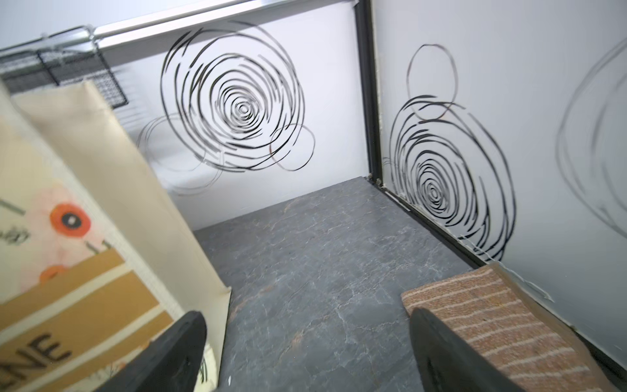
Out of the spot at (157, 139) and the brown striped cloth near (491, 305), which is closer in?

The brown striped cloth near (491, 305) is closer to the camera.

depth of the spot at (49, 356)

The camera is 18.2 cm from the spot at (49, 356).

Where along the depth axis is the spot at (97, 126), counting from the camera?

I'd say 21.9 cm.

Calculate the distance from the bag near (68, 237) to the spot at (204, 89).

Approximately 41.9 cm.

